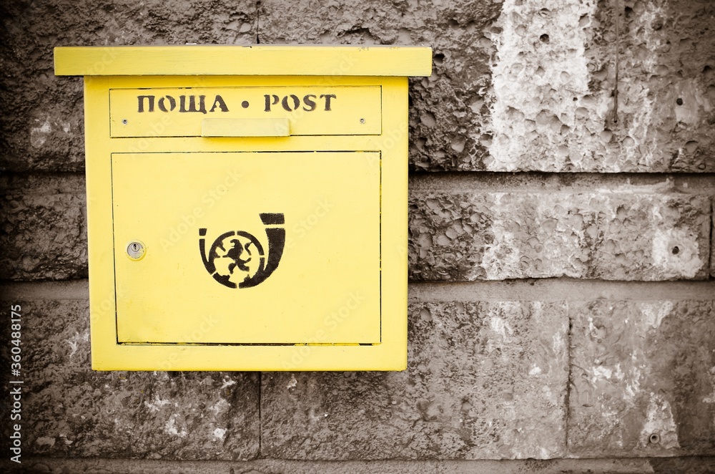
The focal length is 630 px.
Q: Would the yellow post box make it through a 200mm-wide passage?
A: No.
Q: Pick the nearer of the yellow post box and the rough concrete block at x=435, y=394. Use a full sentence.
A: Comparing how far the yellow post box and the rough concrete block at x=435, y=394 are from the camera, the nearer is the yellow post box.
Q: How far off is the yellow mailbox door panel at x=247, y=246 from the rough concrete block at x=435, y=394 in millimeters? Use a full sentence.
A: The vector from the rough concrete block at x=435, y=394 to the yellow mailbox door panel at x=247, y=246 has a length of 355mm.
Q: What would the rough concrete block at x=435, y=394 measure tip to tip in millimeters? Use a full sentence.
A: Judging from the image, the rough concrete block at x=435, y=394 is about 428mm long.
